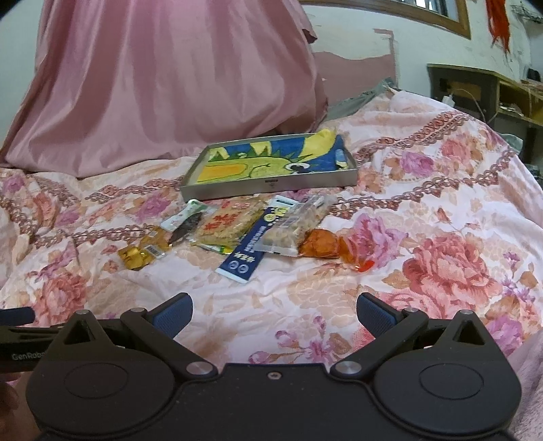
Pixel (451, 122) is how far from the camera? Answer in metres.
0.470
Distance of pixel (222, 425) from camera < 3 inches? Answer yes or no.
yes
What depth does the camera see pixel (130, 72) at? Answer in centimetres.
63.4
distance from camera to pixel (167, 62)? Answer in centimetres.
61.9
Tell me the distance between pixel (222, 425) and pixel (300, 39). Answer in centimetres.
78.6
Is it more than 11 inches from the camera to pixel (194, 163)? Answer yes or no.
yes
